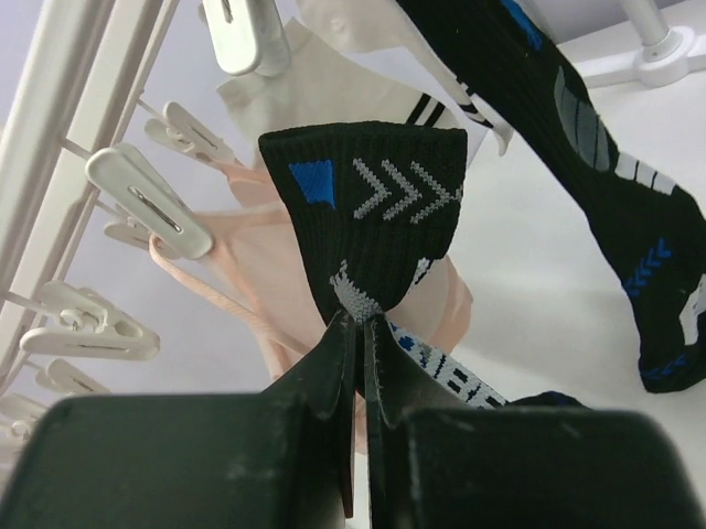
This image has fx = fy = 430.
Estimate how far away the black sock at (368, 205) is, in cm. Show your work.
Physical span ~ 5.5 cm
Endpoints: (360, 123), (379, 313)
Span in the image = sqrt((379 - 360)**2 + (313 - 123)**2) = 191 px
Distance from the camera = focal length * physical span / span in the image = 430 * 5.5 / 191 = 12.4 cm
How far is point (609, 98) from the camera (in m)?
0.500
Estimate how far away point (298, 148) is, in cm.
12.5
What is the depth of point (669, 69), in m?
0.439
